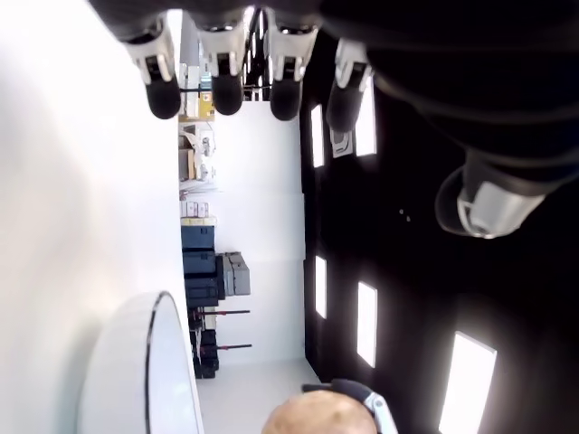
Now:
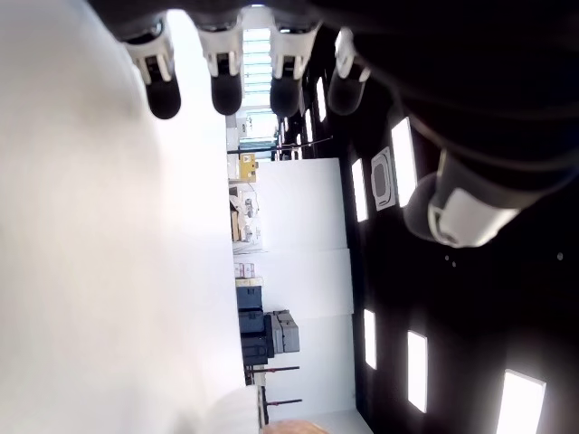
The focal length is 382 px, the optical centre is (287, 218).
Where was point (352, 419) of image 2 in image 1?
[301, 368]
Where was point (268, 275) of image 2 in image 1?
[221, 215]
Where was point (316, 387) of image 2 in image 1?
[265, 332]
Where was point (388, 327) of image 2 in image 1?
[339, 276]
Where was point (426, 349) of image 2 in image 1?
[376, 302]
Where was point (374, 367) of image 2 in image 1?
[323, 316]
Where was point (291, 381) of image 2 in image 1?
[242, 325]
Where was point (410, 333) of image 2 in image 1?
[360, 284]
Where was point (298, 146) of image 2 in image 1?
[259, 87]
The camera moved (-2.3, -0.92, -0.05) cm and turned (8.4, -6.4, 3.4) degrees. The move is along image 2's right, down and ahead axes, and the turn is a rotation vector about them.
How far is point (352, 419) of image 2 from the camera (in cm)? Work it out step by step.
Match in image 1: (301, 368)
Lens distortion: too large to triangulate
Depth by eye ≈ 418.2 cm
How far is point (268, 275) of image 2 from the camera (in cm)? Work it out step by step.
Match in image 1: (221, 215)
Lens distortion: small
Without the rotation = (221, 215) rotated by (-8.4, 6.4, -3.4) degrees = (265, 274)
Disparity in x = 265 − 268 = -3 px, too small to triangulate
Depth by eye ≈ 433.0 cm
